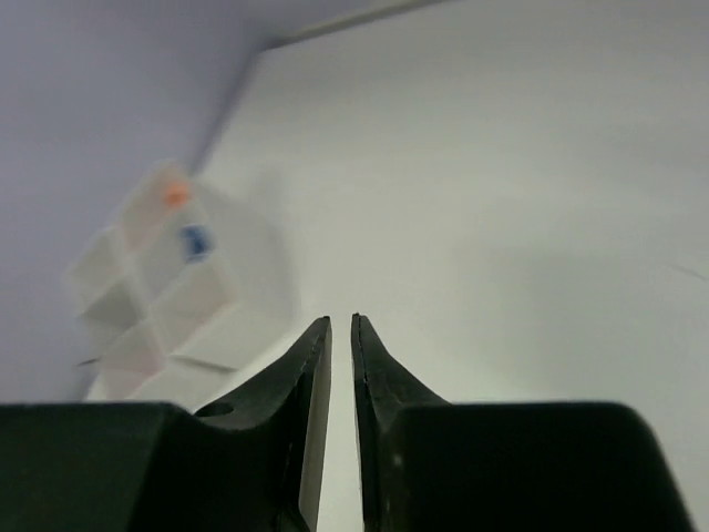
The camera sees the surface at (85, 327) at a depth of 0.457 meters.
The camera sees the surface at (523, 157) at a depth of 0.303 meters.
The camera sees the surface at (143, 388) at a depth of 0.405 meters.
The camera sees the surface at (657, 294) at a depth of 0.221 meters.
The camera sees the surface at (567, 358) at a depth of 0.238 meters.
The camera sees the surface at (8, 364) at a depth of 0.604 meters.
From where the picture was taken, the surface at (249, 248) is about 0.446 meters away.
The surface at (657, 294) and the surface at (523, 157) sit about 0.127 meters from each other.
